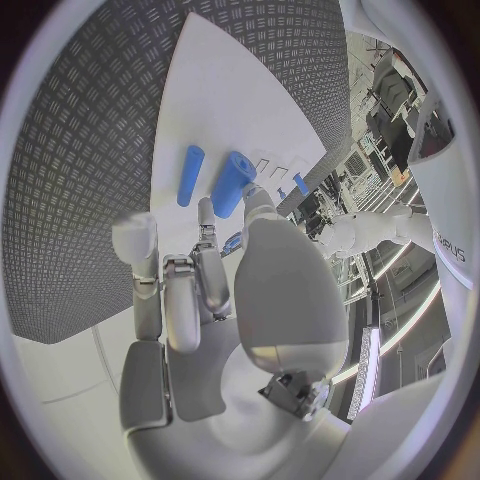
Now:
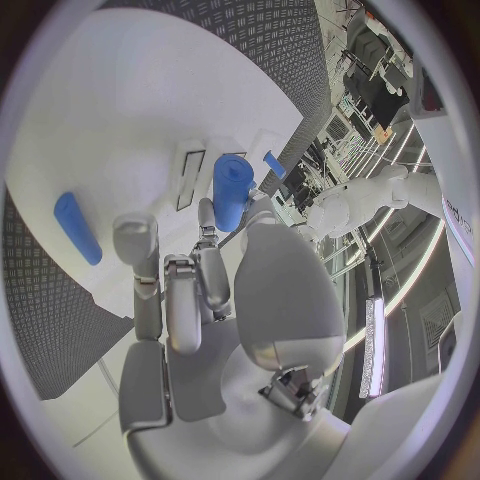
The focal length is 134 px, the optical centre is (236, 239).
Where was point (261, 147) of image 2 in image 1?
[293, 168]
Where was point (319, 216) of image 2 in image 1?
[328, 237]
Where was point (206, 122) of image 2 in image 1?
[270, 143]
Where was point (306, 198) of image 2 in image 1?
[317, 226]
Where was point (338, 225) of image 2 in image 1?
[344, 246]
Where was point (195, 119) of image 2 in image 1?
[266, 139]
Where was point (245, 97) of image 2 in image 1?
[293, 133]
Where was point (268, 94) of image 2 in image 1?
[306, 133]
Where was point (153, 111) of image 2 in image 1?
[252, 126]
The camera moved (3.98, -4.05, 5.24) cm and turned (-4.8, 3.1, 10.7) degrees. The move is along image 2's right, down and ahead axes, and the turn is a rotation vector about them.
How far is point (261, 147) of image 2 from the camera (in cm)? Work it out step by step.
In image 1: (293, 168)
Lens distortion: too large to triangulate
Depth ≈ 18.8 cm
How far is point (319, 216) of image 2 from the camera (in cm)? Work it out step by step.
In image 1: (328, 237)
Lens distortion: too large to triangulate
Depth ≈ 28.9 cm
